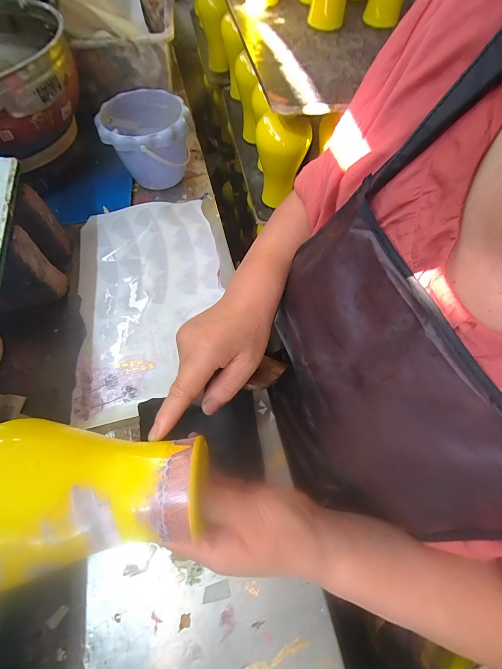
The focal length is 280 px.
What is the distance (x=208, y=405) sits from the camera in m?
0.245

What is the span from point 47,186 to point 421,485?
722mm

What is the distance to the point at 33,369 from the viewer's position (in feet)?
1.339

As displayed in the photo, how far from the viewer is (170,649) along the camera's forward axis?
0.279 metres

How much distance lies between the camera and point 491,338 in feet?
0.501

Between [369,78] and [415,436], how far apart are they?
266 mm

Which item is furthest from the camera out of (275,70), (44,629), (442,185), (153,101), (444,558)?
(153,101)

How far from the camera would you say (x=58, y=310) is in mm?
437

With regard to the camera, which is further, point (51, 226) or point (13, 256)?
point (51, 226)

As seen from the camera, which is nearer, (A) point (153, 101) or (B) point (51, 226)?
(B) point (51, 226)

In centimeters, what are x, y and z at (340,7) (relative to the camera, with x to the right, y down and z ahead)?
(16.5, -60.6, 52.1)

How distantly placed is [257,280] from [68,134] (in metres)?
0.495

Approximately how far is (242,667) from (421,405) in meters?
0.313

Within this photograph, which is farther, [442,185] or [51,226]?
[51,226]

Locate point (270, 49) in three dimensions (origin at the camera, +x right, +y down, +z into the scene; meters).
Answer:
(0.034, -0.506, 0.499)

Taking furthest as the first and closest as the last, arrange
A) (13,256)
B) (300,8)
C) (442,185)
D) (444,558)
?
(300,8) → (13,256) → (444,558) → (442,185)

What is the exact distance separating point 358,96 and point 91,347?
427 millimetres

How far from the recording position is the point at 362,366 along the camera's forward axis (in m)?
0.221

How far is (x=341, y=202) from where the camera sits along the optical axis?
0.803 ft

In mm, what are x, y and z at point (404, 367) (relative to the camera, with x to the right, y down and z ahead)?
(107, 23, 197)

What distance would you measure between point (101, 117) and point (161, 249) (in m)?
0.251

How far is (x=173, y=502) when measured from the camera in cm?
17.7

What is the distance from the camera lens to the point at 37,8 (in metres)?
0.501
